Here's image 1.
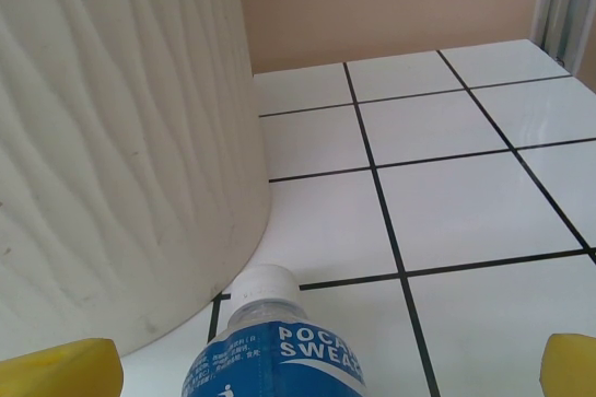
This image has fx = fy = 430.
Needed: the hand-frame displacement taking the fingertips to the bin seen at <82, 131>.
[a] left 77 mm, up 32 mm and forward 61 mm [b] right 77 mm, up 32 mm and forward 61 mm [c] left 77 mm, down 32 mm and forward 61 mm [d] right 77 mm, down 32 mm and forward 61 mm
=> a
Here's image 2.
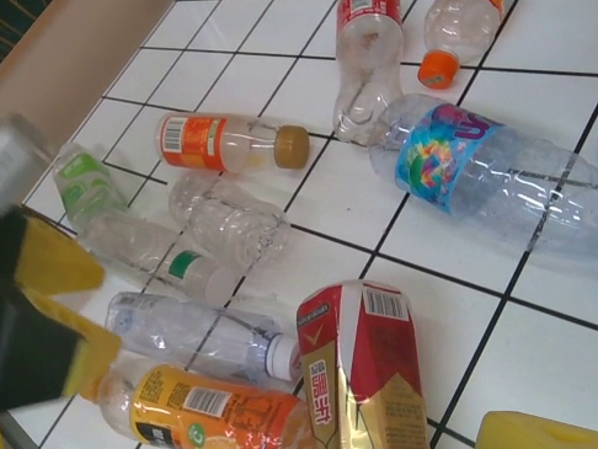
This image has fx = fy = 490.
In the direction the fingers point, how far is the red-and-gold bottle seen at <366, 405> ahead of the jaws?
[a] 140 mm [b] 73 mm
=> a
